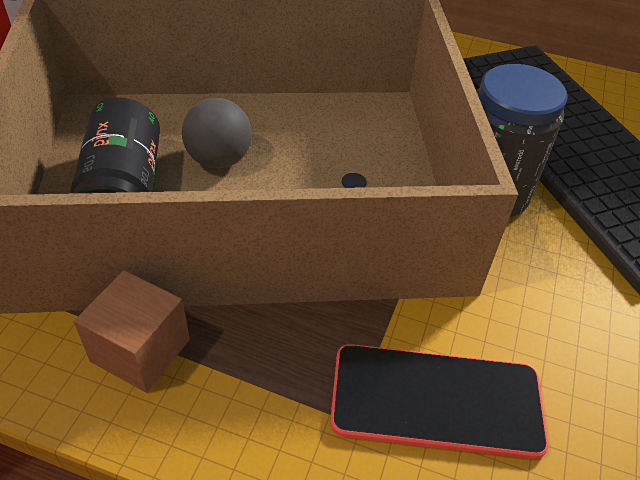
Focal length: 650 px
The straight-line distance between the ball seen at <216, 133> and the coin seen at <353, 180> is 0.140 metres.
The distance between the lens and the keyboard seen at <587, 164> is 0.648 metres.
The z-distance from the camera to the ball seen at <216, 133> is 0.589 metres.
In the real scene, the jar seen at <118, 149> and the spot at <199, 70> are separated by 0.184 metres, point to point.
The Euclidean distance from the spot at <358, 299> to the keyboard seen at <587, 164> measures 0.288 metres.
Comparing the spot at <97, 123> and the spot at <199, 70>, the smaller distance from the camera belongs to the spot at <97, 123>.
As the crow flies, the spot at <582, 163> to the spot at <573, 50> is 0.317 metres.
Going straight from the spot at <21, 63> to the spot at <178, 349> covers 0.295 metres.
